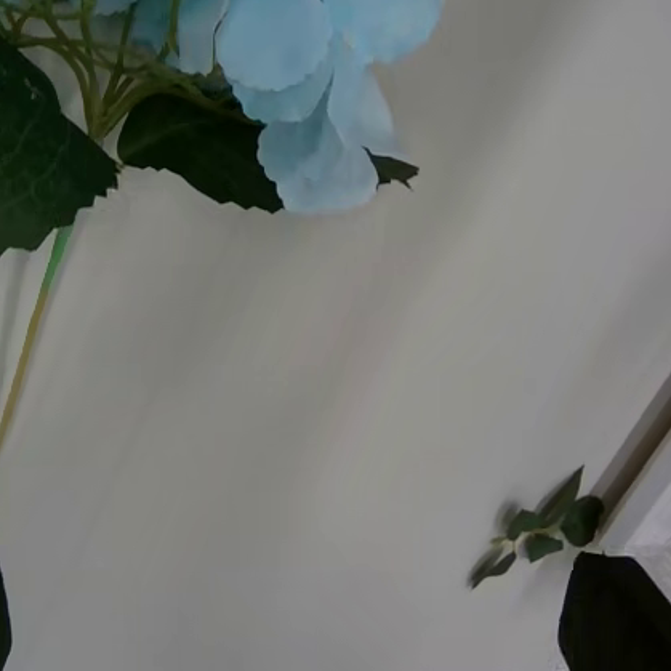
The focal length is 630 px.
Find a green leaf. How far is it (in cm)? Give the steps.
Pixel: (583, 521)
Edge pixels: (571, 544), (595, 496)
Apparent span = √((595 − 571)² + (544 − 496)²) = 54 px
True span ≈ 4.4 cm
Distance from the camera = focal length × true span ÷ apparent span = 630 × 4.4 ÷ 54 = 51.3 cm
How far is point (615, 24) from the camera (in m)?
0.300
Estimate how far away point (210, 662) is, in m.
0.368
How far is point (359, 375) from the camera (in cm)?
32.0
